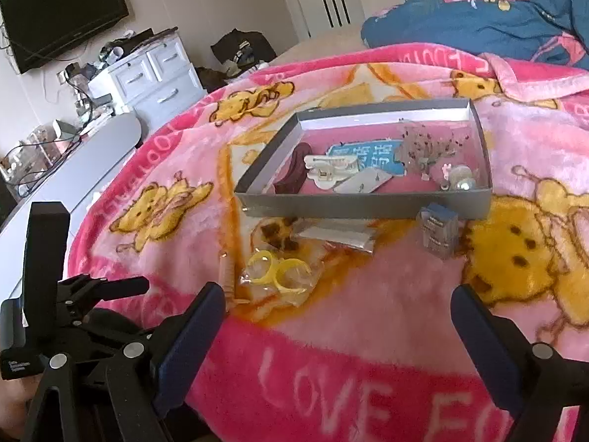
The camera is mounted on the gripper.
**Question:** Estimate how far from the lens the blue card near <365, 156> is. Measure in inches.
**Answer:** about 16.5 inches

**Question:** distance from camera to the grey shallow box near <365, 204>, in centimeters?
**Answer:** about 32.0 centimeters

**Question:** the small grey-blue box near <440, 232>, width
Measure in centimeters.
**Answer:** about 3.5 centimeters

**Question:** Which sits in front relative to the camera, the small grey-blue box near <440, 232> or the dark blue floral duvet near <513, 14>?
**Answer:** the small grey-blue box

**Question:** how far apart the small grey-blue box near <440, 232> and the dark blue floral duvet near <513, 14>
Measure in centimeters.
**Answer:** about 56.6 centimeters

